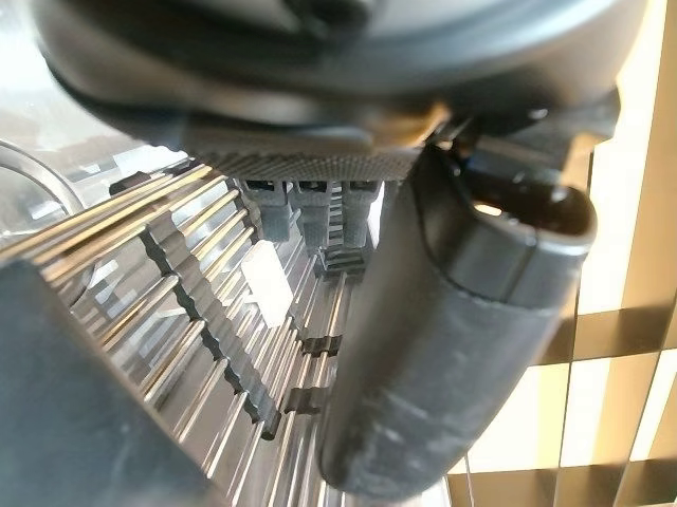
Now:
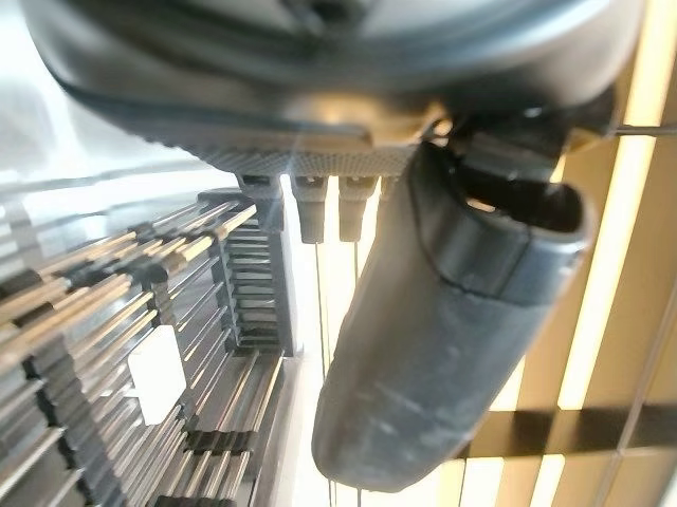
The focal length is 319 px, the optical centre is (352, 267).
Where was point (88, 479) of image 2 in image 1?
[233, 368]
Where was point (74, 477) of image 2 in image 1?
[222, 365]
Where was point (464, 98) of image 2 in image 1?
on the gripper
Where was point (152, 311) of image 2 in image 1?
[249, 228]
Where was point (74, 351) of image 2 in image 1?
[196, 253]
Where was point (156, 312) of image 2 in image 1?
[252, 229]
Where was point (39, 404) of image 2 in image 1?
[179, 300]
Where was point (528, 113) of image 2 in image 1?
on the gripper
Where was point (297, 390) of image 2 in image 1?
hidden
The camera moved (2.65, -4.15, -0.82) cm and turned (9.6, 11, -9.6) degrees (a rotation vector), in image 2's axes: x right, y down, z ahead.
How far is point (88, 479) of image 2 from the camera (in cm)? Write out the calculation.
Same point in image 1: (233, 368)
Lens distortion: small
With the camera's turn undone = (233, 368) rotated by (-9.6, -11, 9.6) degrees = (121, 414)
Disparity in y = 414 - 479 = -65 px
Pixels from centre = 414 - 267 = 147 px
Depth = (focal length * move down - pixels from centre * move ahead) / disparity = (319 * (-4.15) - 147 * (-0.82)) / (-65) = (-1323.85 - (-120.54)) / (-65) = -1203.31 / (-65) = 18.5 cm
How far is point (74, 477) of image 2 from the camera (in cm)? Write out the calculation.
Same point in image 1: (222, 365)
Lens distortion: small
With the camera's turn undone = (222, 365) rotated by (-9.6, -11, 9.6) degrees = (108, 409)
Disparity in y = 409 - 477 = -68 px
Pixels from centre = 409 - 267 = 142 px
Depth = (focal length * move down - pixels from centre * move ahead) / disparity = (319 * (-4.15) - 142 * (-0.82)) / (-68) = (-1323.85 - (-116.44)) / (-68) = -1207.41 / (-68) = 17.8 cm
